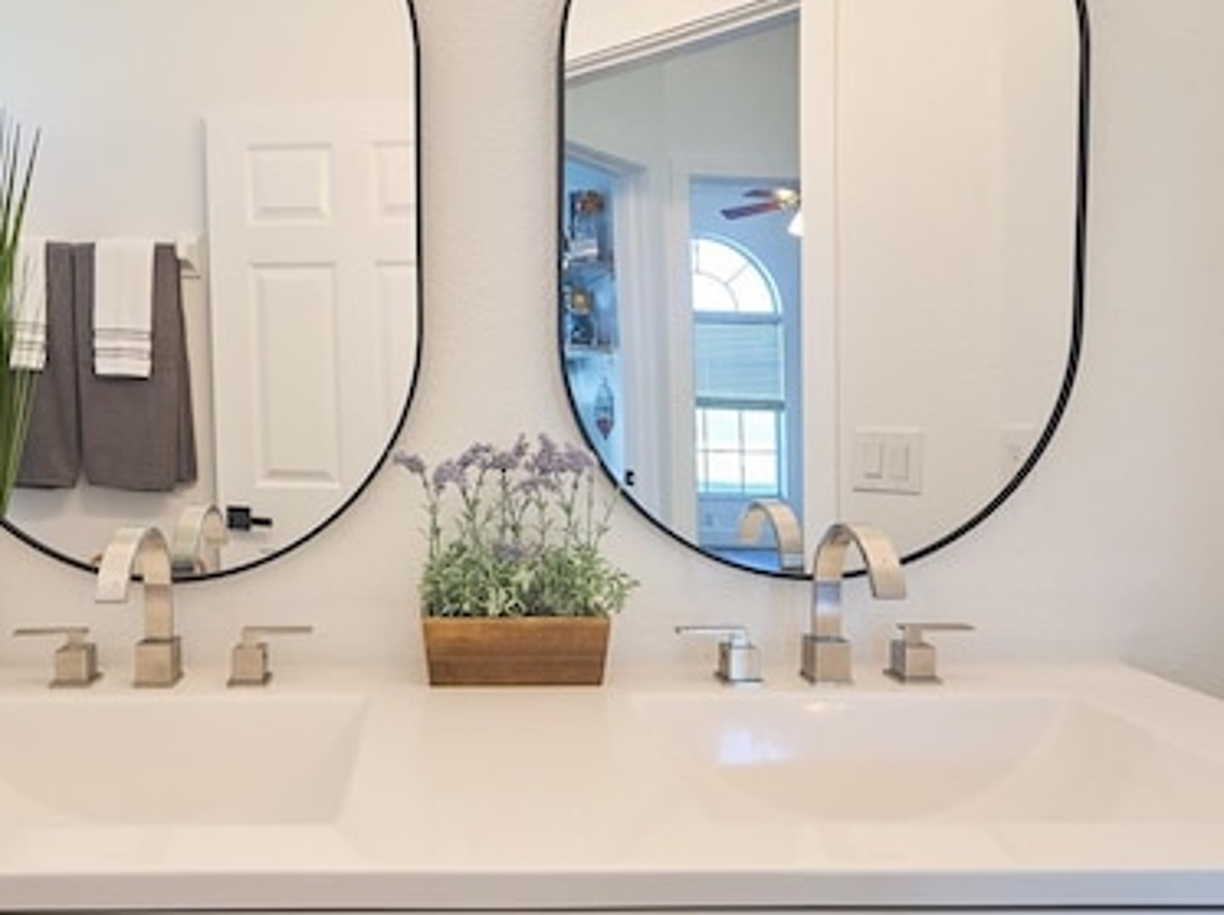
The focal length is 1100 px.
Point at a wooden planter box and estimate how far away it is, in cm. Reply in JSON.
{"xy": [516, 650], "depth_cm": 100.2}
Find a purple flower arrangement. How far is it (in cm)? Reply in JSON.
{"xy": [516, 532], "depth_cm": 104.9}
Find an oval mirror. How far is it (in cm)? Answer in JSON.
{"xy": [188, 165], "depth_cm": 105.3}
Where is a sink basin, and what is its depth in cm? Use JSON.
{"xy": [953, 759], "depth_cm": 96.3}
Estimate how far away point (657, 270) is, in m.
1.06
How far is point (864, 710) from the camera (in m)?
0.97
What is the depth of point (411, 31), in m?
1.05
